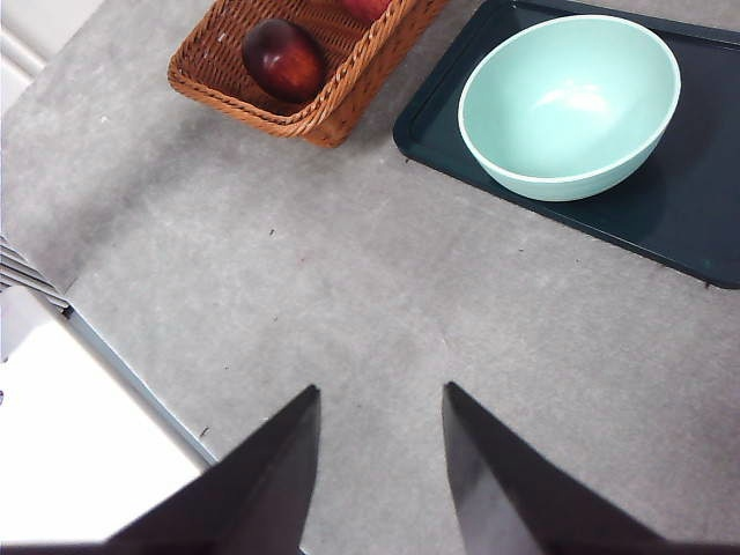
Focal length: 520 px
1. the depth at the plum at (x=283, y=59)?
41.5 centimeters
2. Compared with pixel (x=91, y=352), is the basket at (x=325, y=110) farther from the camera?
no
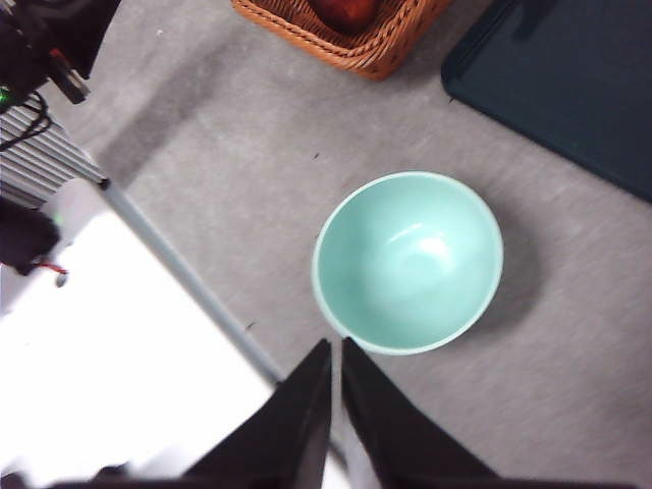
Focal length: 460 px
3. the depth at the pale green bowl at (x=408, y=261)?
34.5 centimeters
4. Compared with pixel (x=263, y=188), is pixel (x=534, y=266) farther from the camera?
no
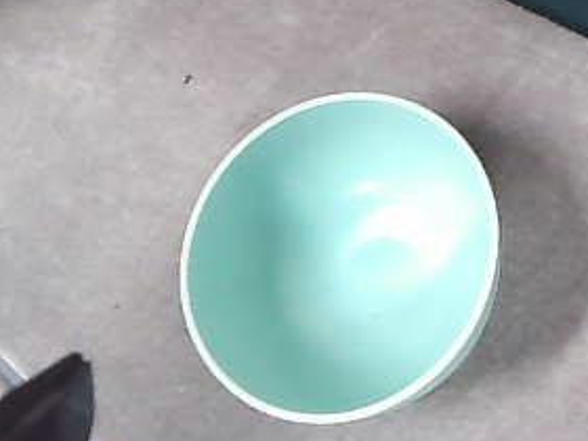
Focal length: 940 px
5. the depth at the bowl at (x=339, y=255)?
38.9 centimeters
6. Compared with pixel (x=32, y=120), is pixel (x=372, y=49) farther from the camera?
no
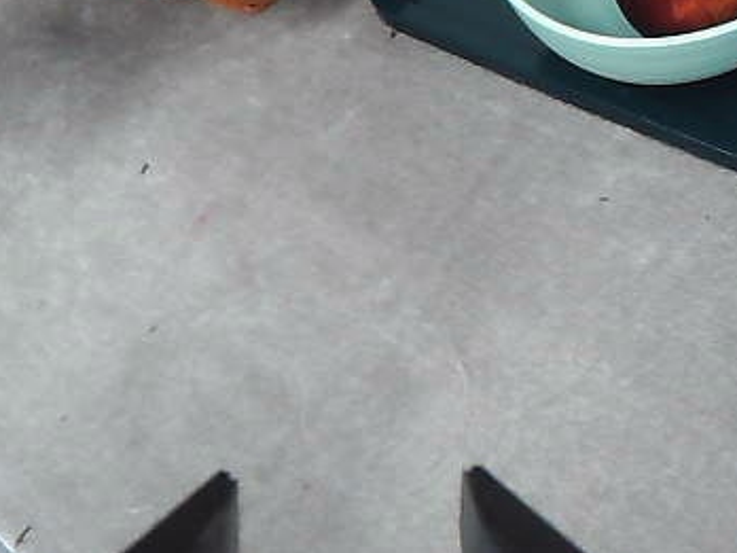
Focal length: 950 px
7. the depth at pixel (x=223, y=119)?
40.8 centimeters
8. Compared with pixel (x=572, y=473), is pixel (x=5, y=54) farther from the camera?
yes
